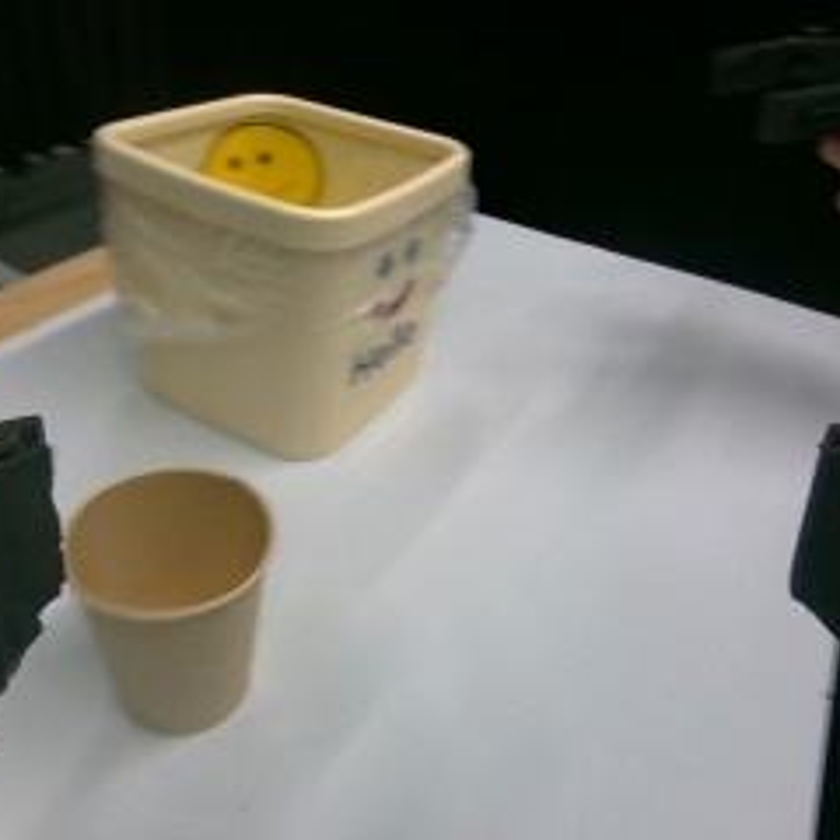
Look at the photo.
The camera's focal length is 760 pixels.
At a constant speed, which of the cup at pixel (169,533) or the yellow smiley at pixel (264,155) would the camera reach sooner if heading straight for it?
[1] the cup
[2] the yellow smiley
1
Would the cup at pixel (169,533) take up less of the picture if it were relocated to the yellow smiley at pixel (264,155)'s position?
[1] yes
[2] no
1
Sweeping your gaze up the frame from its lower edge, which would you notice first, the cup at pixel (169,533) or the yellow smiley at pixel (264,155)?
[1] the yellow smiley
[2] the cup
2
